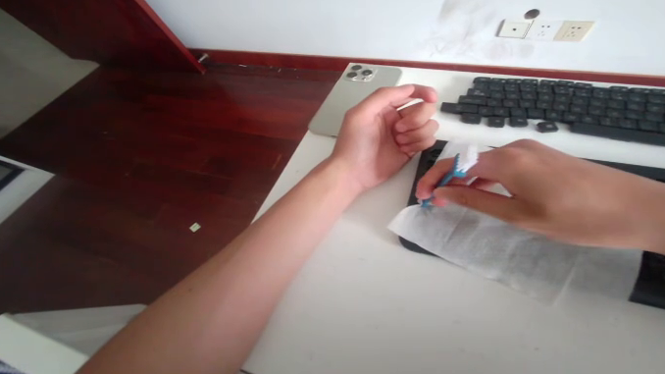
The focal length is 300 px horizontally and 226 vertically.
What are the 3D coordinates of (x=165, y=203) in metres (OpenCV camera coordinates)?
(-0.685, 0.083, 1.308)

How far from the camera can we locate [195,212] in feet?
4.090

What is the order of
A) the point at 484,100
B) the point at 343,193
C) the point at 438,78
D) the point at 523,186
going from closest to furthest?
the point at 523,186
the point at 343,193
the point at 484,100
the point at 438,78

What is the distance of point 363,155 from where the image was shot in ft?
0.875

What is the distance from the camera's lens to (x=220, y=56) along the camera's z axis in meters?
1.537

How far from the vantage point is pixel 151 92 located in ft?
5.518

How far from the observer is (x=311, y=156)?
1.153ft

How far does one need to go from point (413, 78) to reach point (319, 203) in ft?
0.867

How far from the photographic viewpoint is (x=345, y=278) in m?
0.276

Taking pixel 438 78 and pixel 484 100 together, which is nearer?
pixel 484 100

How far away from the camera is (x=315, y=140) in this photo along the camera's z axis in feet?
1.175

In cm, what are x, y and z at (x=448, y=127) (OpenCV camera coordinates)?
(13.1, -8.8, 32.7)

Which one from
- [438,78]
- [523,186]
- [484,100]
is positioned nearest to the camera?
[523,186]

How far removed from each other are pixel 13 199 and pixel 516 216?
193.0 cm

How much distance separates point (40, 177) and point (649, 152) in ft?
6.728

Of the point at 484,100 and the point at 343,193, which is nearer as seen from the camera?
the point at 343,193

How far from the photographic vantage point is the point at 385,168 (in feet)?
0.954

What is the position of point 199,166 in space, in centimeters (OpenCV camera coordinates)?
(-58.3, -12.1, 135.5)

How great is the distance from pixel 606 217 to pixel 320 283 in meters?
0.212

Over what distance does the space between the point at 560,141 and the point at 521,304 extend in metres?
0.201

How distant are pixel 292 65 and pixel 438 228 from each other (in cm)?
148.4

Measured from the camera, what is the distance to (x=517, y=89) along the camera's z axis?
333mm
